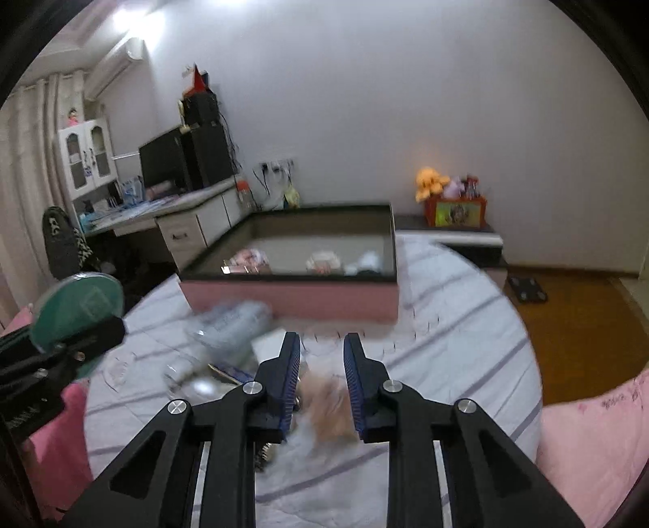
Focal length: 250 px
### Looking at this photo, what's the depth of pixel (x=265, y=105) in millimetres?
1182 millimetres

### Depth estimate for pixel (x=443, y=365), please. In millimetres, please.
192 millimetres

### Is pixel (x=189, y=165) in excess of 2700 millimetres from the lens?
no

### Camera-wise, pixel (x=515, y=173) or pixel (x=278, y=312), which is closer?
pixel (x=278, y=312)

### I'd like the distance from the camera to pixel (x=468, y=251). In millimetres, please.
1027 millimetres

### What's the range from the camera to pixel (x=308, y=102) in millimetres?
1134 millimetres

